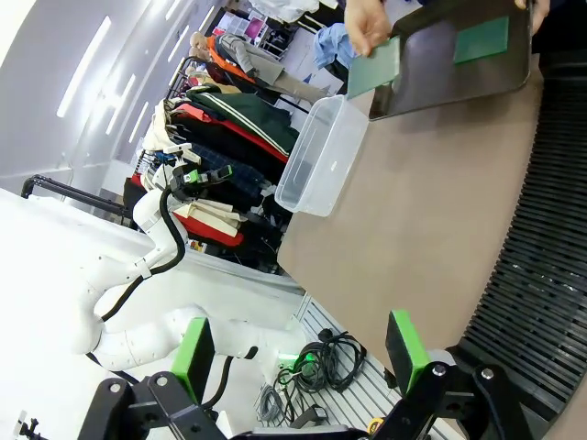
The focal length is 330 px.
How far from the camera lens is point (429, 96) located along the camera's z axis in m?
0.509

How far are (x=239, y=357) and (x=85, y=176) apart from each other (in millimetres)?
4688

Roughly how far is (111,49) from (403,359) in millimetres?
4329

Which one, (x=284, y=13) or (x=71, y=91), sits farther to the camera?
(x=71, y=91)

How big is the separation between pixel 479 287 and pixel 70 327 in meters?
0.887

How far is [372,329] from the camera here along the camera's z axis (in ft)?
1.893

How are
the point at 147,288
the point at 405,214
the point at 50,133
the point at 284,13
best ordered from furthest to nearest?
1. the point at 50,133
2. the point at 284,13
3. the point at 147,288
4. the point at 405,214

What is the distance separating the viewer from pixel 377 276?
2.032 feet

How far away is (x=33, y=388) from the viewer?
160.2cm

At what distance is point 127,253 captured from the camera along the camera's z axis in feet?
5.753

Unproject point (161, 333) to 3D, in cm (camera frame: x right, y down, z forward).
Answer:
(-36.1, 28.8, 82.2)

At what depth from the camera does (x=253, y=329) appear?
938 mm

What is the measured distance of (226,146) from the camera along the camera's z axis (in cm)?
189.7

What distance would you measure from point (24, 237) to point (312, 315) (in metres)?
1.737

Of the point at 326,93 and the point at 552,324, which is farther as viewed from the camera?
the point at 326,93

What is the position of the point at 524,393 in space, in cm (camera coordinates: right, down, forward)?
(25.5, 18.4, 26.9)

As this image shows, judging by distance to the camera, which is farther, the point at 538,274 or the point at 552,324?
the point at 538,274

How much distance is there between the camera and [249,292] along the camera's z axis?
204.2 centimetres

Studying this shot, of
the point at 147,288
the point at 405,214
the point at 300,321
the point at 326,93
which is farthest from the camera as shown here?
the point at 326,93

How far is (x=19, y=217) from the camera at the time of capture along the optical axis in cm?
146.3

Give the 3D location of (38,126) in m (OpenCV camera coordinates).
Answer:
(-2.237, -0.884, 2.181)

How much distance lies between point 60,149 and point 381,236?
3691mm

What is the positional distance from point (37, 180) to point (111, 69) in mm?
2548
